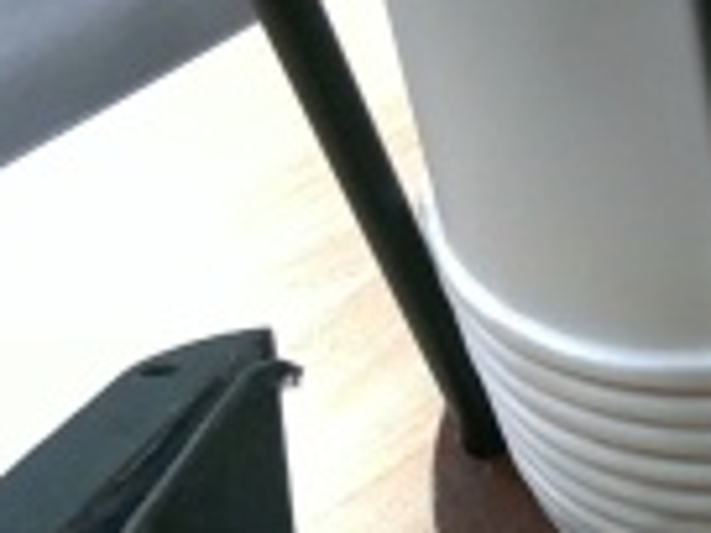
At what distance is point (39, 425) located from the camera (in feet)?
0.73

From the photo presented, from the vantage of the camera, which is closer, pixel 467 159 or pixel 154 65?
pixel 467 159

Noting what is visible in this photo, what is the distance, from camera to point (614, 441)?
0.381ft

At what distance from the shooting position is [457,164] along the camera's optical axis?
0.11 m

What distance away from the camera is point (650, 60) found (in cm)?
8.6

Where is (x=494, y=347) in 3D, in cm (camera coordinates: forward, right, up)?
(12.4, 1.5, -0.9)

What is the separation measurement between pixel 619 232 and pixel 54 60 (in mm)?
1766

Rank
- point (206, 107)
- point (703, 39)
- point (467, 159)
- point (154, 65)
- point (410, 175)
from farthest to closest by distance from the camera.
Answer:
1. point (154, 65)
2. point (206, 107)
3. point (410, 175)
4. point (467, 159)
5. point (703, 39)

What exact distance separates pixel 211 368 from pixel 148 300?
0.490 feet

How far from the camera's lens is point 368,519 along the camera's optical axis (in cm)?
17.7

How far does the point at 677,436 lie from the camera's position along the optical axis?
0.11 metres

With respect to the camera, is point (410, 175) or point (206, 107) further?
point (206, 107)

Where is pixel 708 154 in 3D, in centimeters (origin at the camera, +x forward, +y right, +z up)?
(8.9, 2.9, 0.9)

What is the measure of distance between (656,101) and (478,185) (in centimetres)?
2.5

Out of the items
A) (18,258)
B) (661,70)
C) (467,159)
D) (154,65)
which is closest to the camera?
(661,70)

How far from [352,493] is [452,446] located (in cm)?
2.4

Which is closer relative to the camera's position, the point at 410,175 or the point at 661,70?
the point at 661,70

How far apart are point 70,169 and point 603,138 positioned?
214 mm

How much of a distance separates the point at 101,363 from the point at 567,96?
154 mm

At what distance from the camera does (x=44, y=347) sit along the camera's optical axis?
239mm

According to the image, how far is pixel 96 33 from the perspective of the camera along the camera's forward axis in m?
1.82

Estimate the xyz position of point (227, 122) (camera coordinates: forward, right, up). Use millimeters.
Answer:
(283, -28, 33)

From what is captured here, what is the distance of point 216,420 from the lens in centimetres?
8.8
